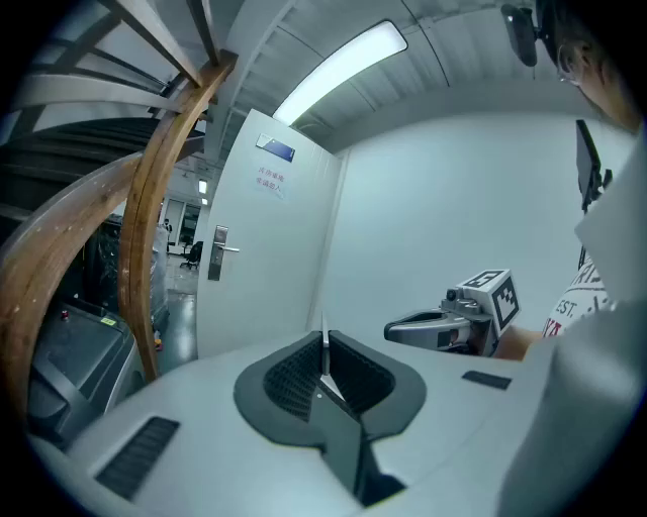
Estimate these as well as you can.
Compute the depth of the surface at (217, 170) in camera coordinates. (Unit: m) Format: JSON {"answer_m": 2.508}
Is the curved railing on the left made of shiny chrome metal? No, the curved railing on the left looks like brown wood.
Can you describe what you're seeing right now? I see a fisheye view of an indoor space with my dark gripper in front, a curved wooden railing on the left, an open door in the middle, and a person on the right beside a device with black-and-white square markers.
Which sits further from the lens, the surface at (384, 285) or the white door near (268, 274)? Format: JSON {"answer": "white door near (268, 274)"}
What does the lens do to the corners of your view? It leaves them black.
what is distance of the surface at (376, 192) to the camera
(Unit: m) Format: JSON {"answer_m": 1.027}
